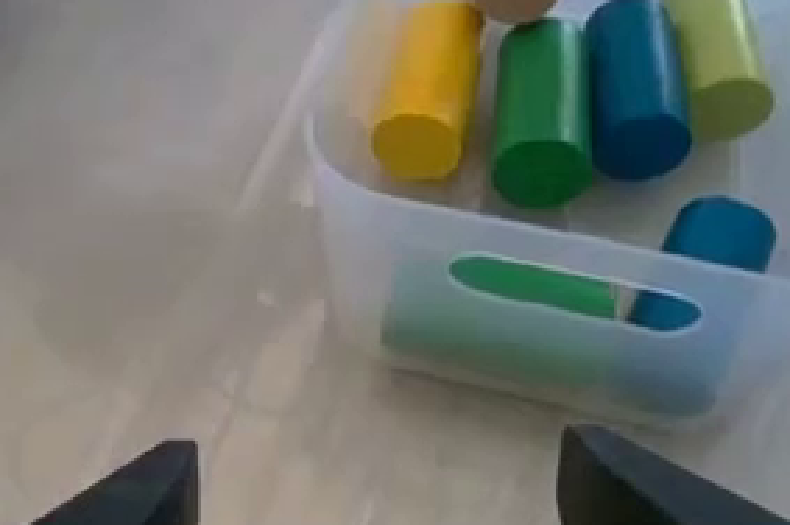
The width of the yellow cylinder near x=428, y=99 is 1.1 in.
Side to side, the width of the green cylinder near x=540, y=104 is about 1.1 in.
The longest measurement of the yellow cylinder near x=428, y=99 is around 2.5 in.
